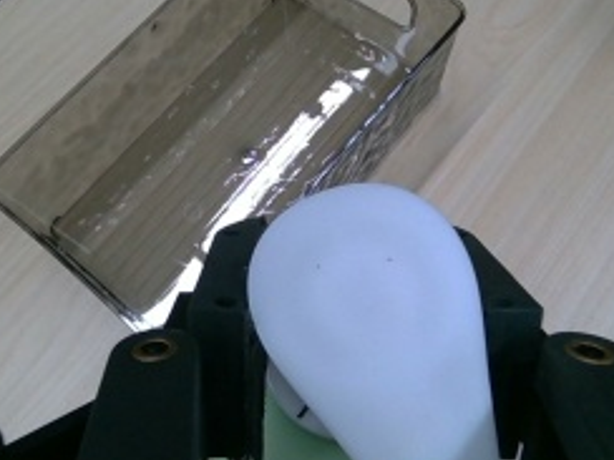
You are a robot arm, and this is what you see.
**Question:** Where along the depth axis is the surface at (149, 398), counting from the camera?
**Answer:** ~6.3 cm.

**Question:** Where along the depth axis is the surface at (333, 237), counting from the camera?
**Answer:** ~8.7 cm.

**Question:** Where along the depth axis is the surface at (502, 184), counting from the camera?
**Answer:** ~36.7 cm.

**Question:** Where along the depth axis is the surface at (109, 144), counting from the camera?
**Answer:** ~37.2 cm.

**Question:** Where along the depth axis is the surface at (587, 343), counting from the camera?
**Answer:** ~7.6 cm.

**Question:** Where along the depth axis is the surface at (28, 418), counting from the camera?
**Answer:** ~33.0 cm.

